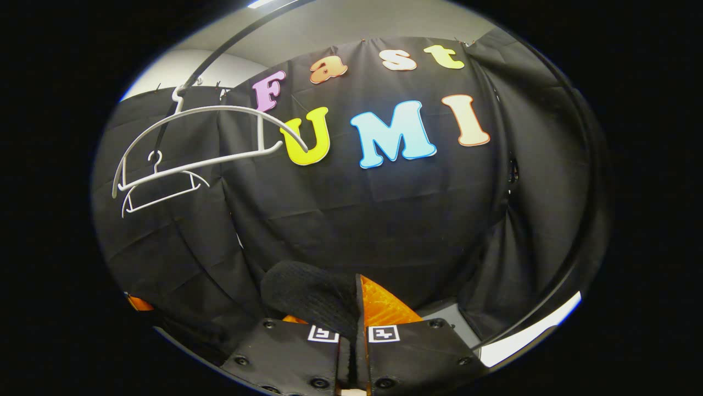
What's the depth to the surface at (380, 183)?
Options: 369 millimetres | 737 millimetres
737 millimetres
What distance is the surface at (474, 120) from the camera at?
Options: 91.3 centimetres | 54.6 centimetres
54.6 centimetres
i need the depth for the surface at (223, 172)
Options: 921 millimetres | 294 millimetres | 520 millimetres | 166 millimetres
921 millimetres
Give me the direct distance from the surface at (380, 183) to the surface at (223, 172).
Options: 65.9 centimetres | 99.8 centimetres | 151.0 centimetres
99.8 centimetres
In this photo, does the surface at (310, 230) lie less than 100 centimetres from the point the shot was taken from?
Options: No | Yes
Yes
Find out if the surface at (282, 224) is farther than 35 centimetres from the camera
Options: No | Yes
Yes
